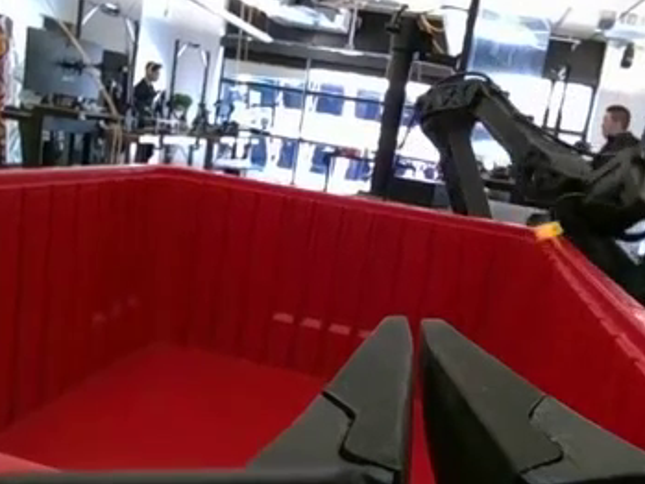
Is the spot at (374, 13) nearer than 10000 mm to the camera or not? yes
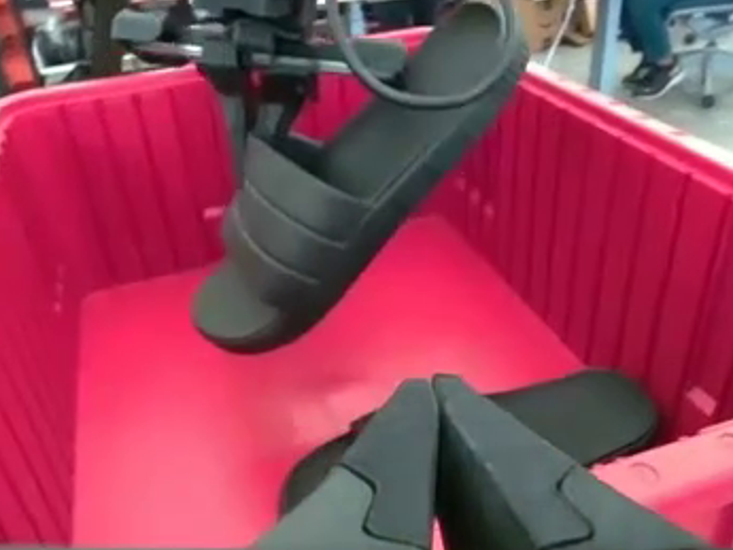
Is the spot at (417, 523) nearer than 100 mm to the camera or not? yes
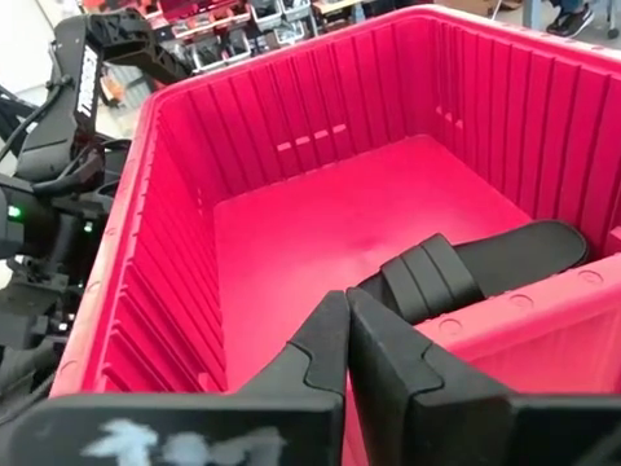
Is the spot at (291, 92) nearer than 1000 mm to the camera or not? yes
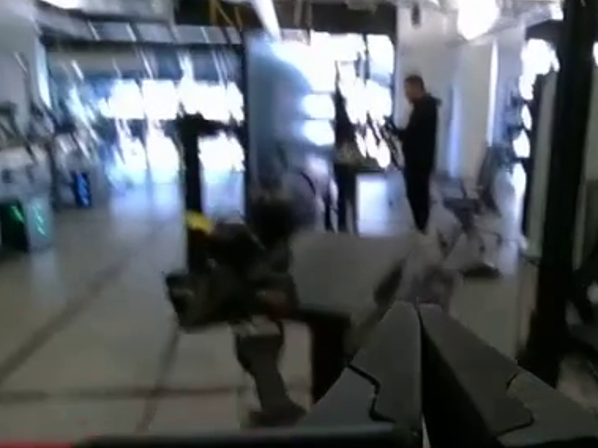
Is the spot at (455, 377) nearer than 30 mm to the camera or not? no
